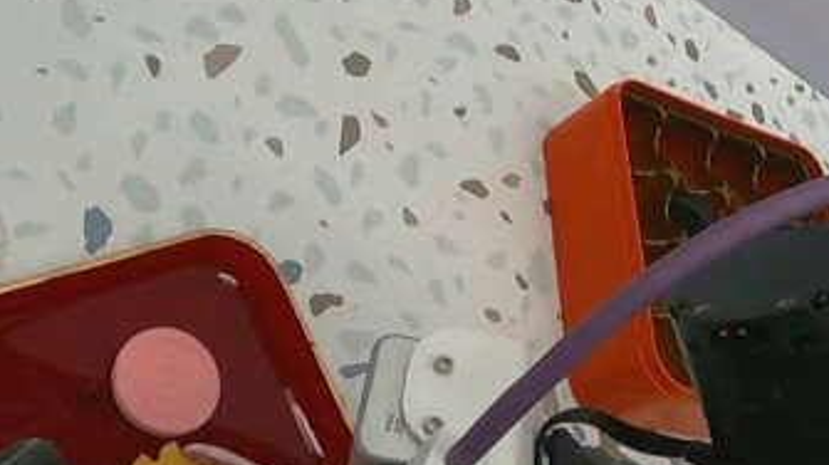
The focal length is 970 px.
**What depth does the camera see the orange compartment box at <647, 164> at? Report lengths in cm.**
Roughly 54.4 cm.

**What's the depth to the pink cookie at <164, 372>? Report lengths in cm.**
Roughly 38.6 cm.

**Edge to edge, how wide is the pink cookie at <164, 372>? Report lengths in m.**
Roughly 0.043 m.

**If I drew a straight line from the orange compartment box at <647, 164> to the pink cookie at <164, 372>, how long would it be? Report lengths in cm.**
Roughly 30.5 cm.

